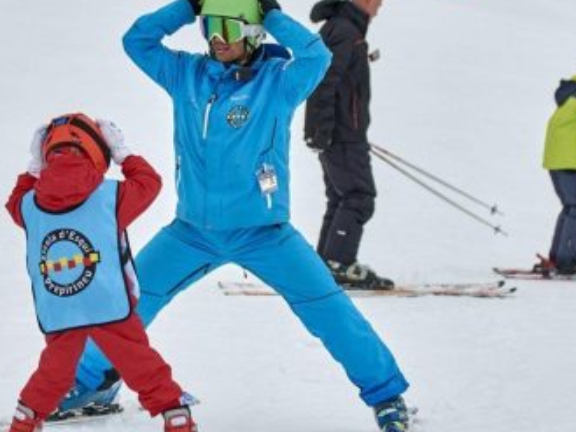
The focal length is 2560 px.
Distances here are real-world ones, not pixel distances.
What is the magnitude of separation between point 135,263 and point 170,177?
14.3m

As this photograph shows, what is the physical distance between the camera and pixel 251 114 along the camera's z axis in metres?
9.90

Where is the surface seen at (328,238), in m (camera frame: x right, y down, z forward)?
(0.27, 0.15, 16.88)

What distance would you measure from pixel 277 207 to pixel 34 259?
1211 mm

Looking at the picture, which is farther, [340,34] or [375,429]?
[340,34]

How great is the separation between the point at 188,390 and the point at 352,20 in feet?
15.2

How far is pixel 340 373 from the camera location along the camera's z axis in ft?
41.8

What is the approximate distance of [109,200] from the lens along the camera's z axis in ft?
29.8

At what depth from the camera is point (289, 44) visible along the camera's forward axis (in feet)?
32.1

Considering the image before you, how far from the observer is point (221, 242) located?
33.3 feet

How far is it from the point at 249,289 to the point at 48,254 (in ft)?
25.5

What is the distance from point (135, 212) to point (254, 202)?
0.86 m

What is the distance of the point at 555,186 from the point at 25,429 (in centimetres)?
1025

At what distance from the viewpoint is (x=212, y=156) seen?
10.0 metres

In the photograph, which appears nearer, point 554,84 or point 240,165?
point 240,165

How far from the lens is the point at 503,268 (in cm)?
1961

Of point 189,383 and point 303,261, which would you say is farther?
point 189,383

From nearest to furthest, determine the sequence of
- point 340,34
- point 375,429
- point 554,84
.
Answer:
point 375,429
point 340,34
point 554,84

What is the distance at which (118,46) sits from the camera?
116ft

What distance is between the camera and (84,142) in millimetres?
9052

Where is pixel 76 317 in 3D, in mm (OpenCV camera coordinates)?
(-752, 360, 9058)

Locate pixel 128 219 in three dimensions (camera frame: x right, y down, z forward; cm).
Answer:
(-57, 1, 919)

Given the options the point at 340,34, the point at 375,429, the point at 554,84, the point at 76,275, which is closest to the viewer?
the point at 76,275
